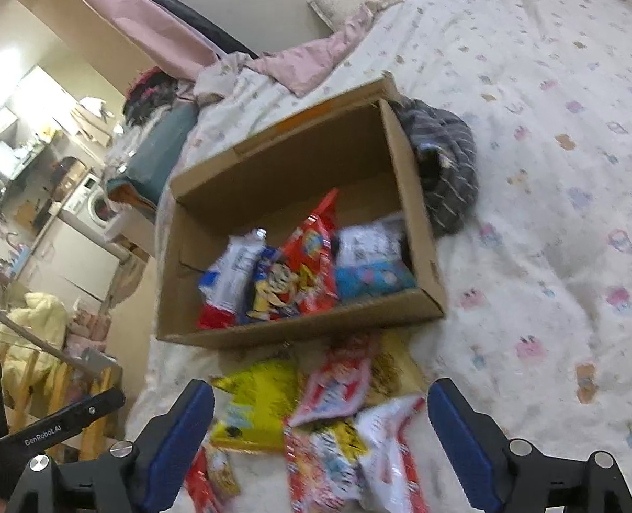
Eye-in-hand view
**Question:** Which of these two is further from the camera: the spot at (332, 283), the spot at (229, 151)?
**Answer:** Seen from the camera, of the spot at (332, 283) and the spot at (229, 151) the further one is the spot at (229, 151).

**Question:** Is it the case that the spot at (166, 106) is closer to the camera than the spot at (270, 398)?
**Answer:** no

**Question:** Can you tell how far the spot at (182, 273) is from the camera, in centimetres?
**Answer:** The camera's distance to the spot at (182, 273) comes out to 37.2 cm.

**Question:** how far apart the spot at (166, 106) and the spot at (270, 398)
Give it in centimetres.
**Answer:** Measured in 3D, the distance from the spot at (166, 106) to the spot at (270, 398) is 98.8 cm.

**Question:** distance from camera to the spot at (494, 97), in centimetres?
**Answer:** The camera sees the spot at (494, 97) at a depth of 36.6 cm.

